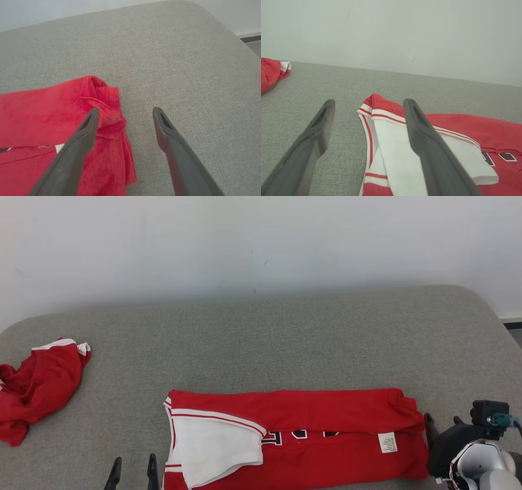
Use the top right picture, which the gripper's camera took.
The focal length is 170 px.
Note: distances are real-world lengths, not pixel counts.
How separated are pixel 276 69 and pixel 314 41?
0.295 meters

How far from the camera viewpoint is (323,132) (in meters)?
0.078

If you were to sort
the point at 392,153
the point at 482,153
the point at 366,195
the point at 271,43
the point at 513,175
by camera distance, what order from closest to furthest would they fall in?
1. the point at 366,195
2. the point at 392,153
3. the point at 513,175
4. the point at 482,153
5. the point at 271,43

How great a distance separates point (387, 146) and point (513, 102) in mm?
407

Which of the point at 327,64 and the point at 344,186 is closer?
the point at 344,186

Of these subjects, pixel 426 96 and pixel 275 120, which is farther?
pixel 426 96

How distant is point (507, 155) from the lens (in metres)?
0.280

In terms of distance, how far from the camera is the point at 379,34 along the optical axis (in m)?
0.604

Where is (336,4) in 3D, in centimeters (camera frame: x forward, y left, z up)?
(52.9, 18.0, 31.0)

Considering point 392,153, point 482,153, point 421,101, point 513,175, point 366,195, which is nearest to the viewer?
point 366,195

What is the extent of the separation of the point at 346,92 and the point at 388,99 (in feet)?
0.282

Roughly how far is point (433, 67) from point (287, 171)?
2.312ft

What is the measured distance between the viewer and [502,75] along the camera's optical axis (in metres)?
0.790

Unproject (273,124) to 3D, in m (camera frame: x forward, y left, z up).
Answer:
(0.223, 0.175, -0.039)

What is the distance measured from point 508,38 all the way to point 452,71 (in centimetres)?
23.9

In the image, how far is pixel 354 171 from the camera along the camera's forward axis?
199 mm

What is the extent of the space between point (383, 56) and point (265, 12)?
432 millimetres

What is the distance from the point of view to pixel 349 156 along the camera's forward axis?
0.213m

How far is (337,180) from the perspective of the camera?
186 mm

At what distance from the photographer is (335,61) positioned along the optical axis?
61.5 cm

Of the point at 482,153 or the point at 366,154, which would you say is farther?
the point at 482,153

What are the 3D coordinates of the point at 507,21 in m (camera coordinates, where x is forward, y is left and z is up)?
(0.673, -0.430, 0.285)

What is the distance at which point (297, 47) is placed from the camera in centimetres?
56.3
